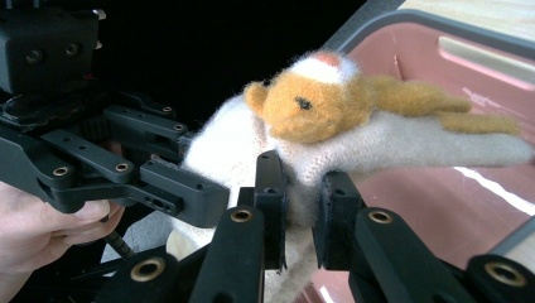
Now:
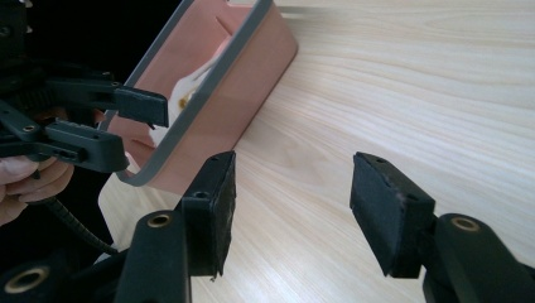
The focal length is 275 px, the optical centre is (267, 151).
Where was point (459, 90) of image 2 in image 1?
out of view
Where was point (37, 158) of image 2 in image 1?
moved
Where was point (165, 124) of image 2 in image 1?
moved
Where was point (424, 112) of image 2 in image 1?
out of view
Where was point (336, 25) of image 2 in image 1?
out of view
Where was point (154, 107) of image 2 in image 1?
moved
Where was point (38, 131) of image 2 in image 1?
moved
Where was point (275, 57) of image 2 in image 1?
out of view
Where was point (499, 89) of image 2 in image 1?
out of view
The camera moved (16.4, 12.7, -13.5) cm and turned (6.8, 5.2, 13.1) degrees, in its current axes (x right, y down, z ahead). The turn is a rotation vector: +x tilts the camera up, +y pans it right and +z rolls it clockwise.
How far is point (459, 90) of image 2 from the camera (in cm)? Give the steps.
Match in image 1: out of view, so can't triangulate
Depth: about 21.8 cm
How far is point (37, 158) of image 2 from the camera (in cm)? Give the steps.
Match in image 1: it moved, so can't triangulate
Depth: about 16.7 cm
